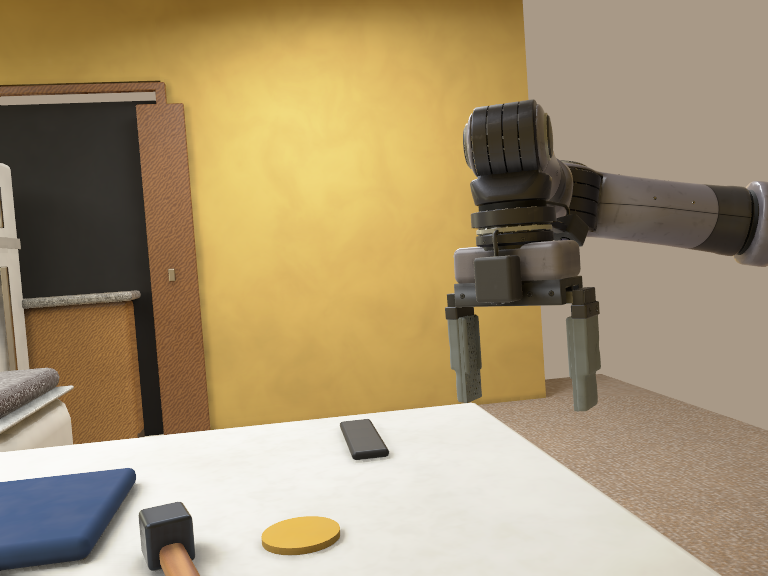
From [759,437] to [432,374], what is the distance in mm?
1911

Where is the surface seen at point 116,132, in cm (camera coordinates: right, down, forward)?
(-165.3, -96.1, 422.2)

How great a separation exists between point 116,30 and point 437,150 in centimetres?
209.9

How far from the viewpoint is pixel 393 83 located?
14.442ft

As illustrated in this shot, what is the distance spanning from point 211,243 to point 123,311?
66.3 cm

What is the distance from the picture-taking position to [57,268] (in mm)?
4196

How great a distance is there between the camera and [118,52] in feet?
13.56

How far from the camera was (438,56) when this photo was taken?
4442 mm

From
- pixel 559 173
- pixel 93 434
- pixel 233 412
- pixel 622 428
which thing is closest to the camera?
pixel 559 173

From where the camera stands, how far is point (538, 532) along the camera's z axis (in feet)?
2.48

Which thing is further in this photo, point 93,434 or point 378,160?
point 378,160

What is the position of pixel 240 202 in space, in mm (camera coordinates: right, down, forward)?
(-898, -535, 4277)

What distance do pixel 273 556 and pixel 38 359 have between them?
3721mm

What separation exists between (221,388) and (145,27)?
2.26 metres

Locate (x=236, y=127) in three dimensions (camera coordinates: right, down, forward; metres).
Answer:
(-0.919, -1.000, 4.257)

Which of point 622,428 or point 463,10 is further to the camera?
point 463,10

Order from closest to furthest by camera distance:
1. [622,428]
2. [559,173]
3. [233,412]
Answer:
[559,173], [622,428], [233,412]

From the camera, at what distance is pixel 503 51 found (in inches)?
177.54

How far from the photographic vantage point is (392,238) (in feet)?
14.56

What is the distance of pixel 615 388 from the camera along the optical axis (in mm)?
4780

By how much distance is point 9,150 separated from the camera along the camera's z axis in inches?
162.57

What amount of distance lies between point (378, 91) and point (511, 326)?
5.818 feet

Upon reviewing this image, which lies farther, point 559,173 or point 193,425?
point 193,425
